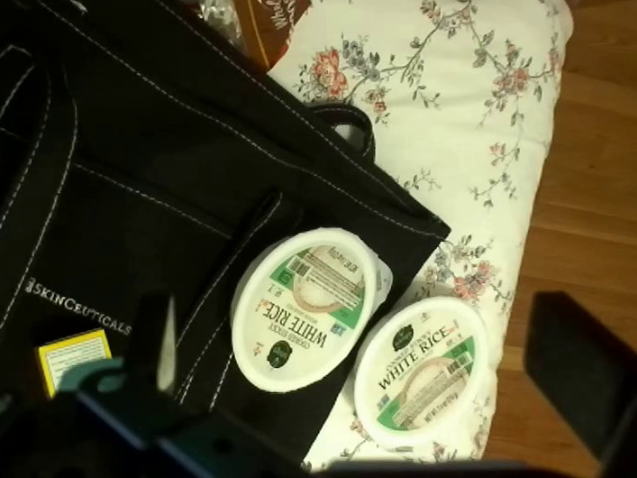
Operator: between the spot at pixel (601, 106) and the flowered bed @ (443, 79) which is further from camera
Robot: the spot at pixel (601, 106)
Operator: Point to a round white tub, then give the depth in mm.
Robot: (304, 314), 507 millimetres
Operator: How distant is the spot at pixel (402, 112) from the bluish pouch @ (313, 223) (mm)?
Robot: not in frame
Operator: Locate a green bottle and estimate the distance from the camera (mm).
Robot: not in the image
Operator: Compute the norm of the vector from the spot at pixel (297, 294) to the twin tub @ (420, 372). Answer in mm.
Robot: 142 millimetres
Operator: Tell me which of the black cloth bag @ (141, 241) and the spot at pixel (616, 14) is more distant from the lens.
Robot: the spot at pixel (616, 14)
